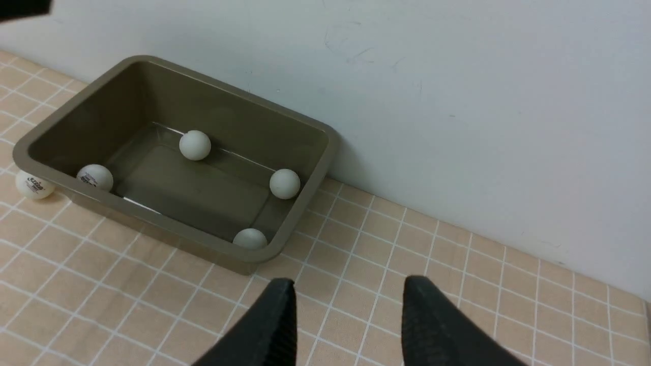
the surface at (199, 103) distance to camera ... 62.3 cm
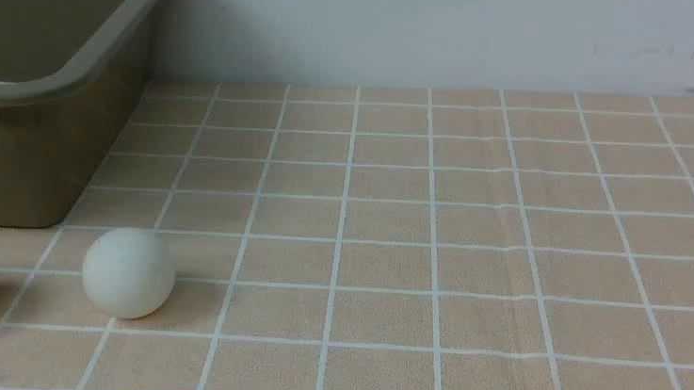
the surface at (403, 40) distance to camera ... 58.7 cm
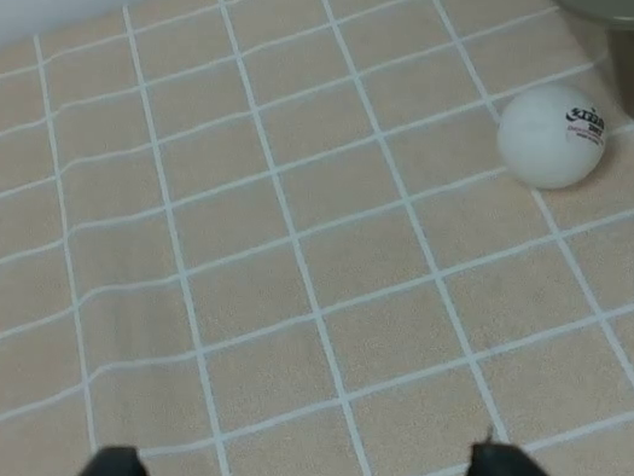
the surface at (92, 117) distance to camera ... 50.3 cm
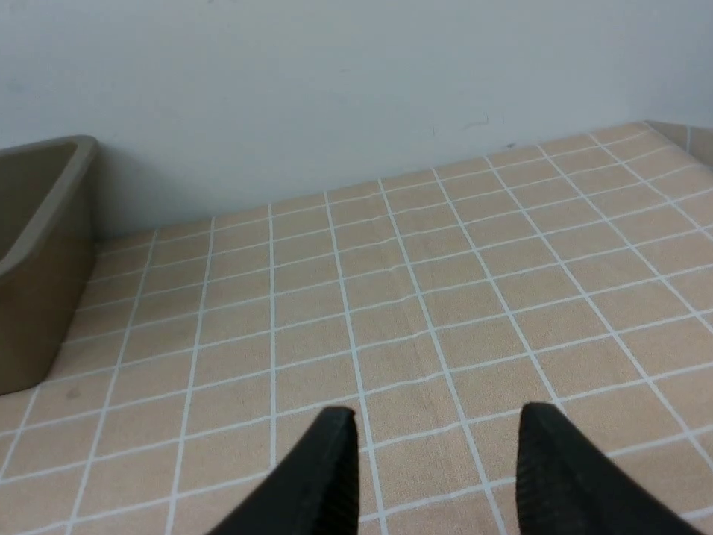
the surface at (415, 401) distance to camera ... 35.8 cm
